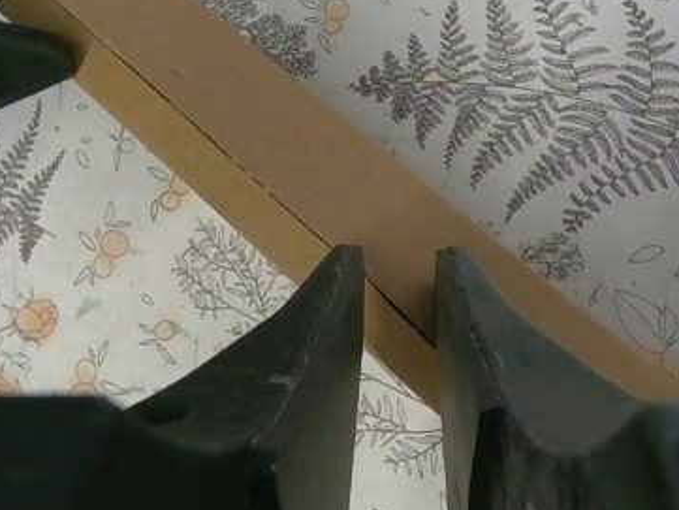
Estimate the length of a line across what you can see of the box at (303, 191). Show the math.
Physical span ≈ 3.3 cm
Opposite edges: (259, 247), (354, 128)
Span in the image = √((354 - 259)² + (247 - 128)²) = 152 px
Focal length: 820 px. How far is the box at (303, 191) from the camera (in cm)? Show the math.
Depth = focal length · physical span / span in the image = 820 · 3.3 / 152 = 17.8 cm
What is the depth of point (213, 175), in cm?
17.6
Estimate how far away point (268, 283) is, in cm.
31.4
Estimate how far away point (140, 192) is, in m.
0.335
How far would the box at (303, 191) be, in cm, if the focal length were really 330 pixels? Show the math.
Depth = focal length · physical span / span in the image = 330 · 3.3 / 152 = 7.2 cm
